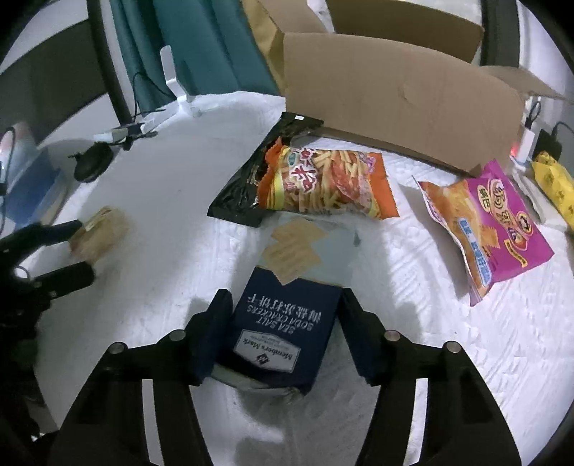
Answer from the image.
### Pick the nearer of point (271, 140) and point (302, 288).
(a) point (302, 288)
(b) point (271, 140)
(a) point (302, 288)

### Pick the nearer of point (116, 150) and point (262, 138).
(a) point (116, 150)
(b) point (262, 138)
(b) point (262, 138)

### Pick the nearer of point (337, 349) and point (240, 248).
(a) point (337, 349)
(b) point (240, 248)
(a) point (337, 349)

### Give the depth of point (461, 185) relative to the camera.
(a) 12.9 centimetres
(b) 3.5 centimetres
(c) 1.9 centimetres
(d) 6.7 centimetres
(a) 12.9 centimetres

